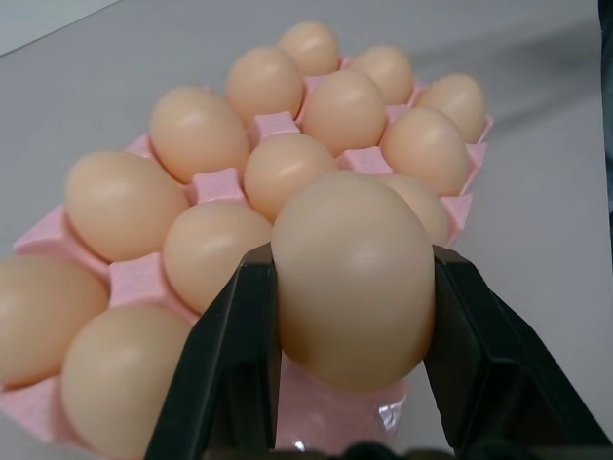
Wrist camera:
The distance from the camera to the spot at (247, 277) is 78 mm.
The distance from the camera to the spot at (378, 66) is 201 mm.
The distance from the camera to the spot at (440, 123) is 163 mm.
